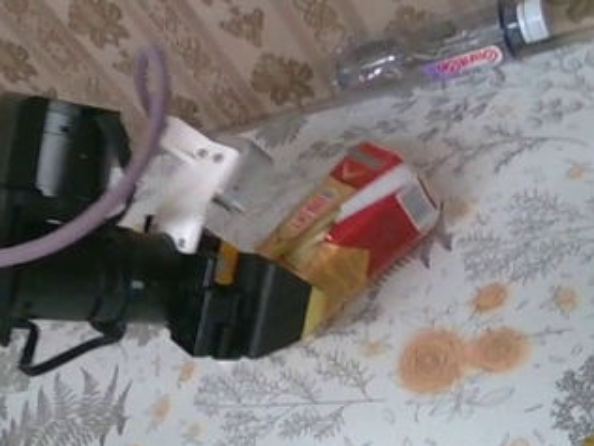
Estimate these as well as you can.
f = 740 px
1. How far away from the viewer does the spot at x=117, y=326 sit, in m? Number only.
0.430
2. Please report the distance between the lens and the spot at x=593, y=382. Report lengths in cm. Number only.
42.9
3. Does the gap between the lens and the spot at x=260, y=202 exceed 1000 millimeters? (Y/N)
N
